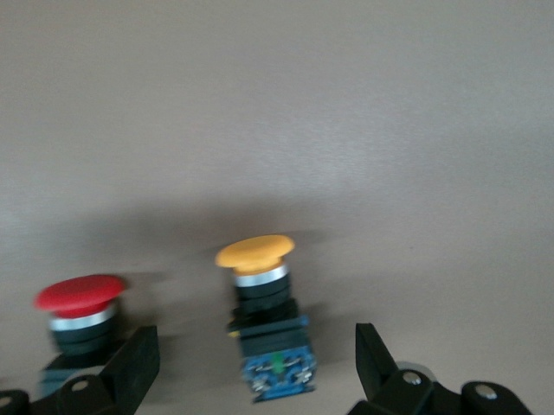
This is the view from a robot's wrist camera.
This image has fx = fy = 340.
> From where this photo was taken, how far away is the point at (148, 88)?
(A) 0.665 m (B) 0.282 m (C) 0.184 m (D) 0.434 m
(C)
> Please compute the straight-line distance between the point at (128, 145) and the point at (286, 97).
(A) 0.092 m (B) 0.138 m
(A)
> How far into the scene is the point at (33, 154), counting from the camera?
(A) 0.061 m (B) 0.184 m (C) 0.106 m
(B)
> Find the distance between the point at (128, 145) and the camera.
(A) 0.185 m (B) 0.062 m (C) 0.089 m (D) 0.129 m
(A)
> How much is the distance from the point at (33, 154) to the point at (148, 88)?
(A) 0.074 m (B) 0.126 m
(A)
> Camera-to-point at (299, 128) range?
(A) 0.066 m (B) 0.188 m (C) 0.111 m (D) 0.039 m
(B)
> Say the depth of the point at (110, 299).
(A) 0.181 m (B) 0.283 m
(A)
